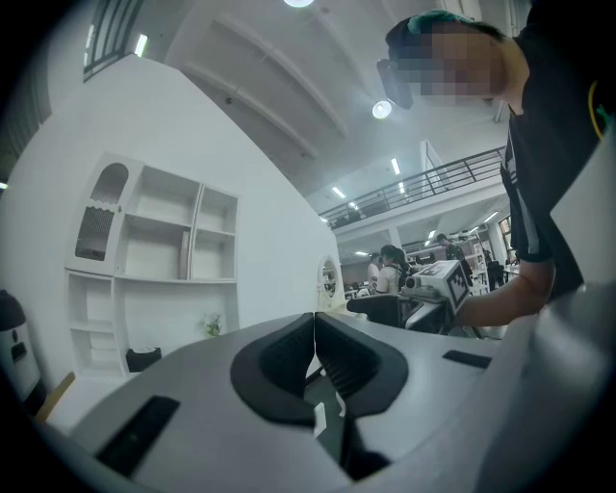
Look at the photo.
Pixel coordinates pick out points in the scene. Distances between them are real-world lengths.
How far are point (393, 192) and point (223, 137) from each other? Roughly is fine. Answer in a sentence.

In the real scene, point (393, 192) and point (223, 137) are separated by 4.6 metres, point to point.

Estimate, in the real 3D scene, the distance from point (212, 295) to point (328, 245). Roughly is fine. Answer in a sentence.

Measured point to point, point (212, 295) and point (328, 245) are 2.0 metres apart.

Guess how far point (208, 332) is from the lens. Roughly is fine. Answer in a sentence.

Relative to the camera, point (208, 332) sits at a depth of 0.8 metres.

